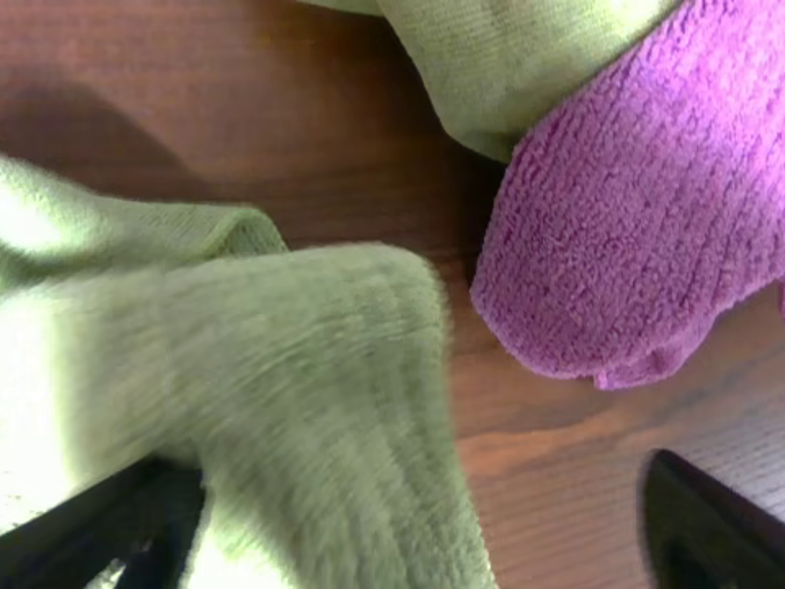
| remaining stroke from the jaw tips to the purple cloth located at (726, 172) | 8.7 cm |
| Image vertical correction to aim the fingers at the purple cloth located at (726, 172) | up |
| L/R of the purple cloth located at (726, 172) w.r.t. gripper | right |
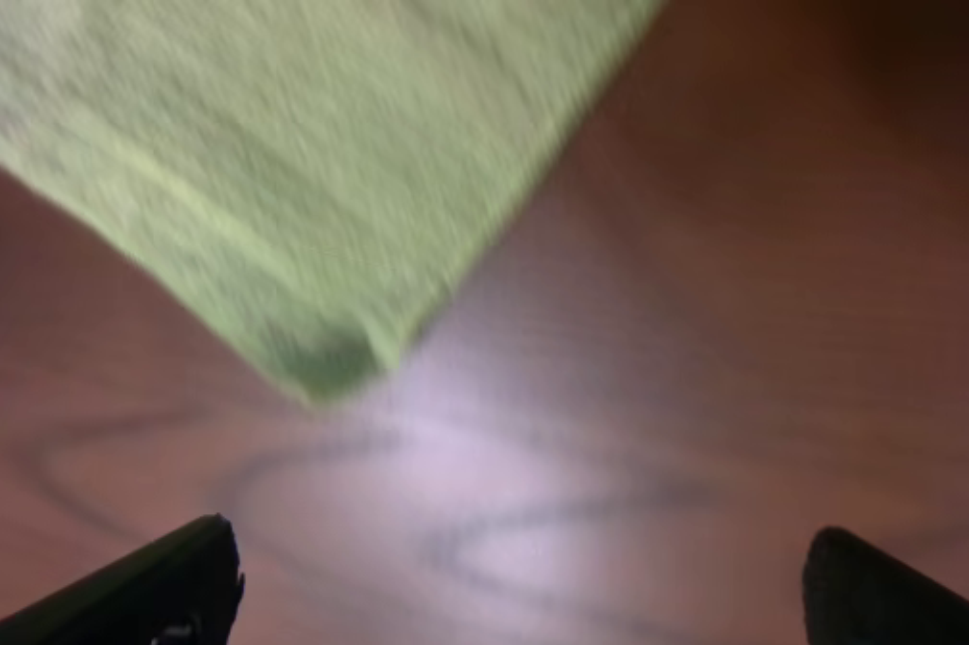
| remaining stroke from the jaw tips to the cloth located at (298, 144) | 14.7 cm |
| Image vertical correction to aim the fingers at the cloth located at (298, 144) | up |
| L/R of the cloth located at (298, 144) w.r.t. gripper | left |
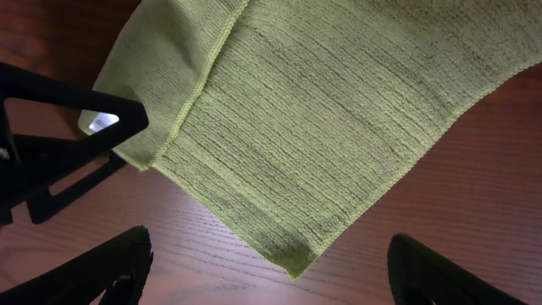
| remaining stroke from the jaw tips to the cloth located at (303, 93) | 12.5 cm |
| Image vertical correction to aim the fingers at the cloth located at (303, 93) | up |
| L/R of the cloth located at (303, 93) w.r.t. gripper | right |
